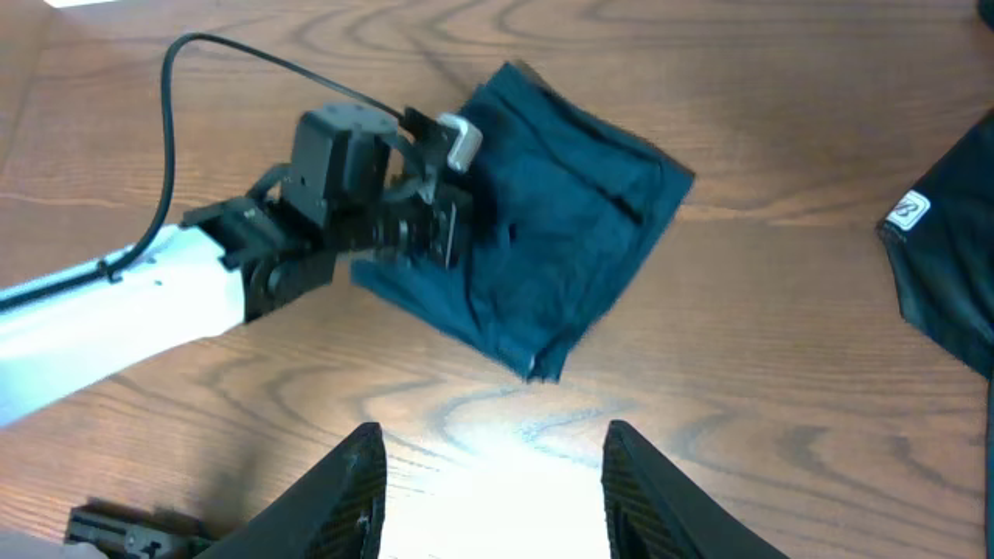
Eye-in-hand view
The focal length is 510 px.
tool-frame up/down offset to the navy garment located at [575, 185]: Down: 5.7cm
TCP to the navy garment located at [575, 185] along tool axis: 43.4cm
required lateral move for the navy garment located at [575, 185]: Right
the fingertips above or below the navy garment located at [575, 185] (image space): Below
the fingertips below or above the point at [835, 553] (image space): Above
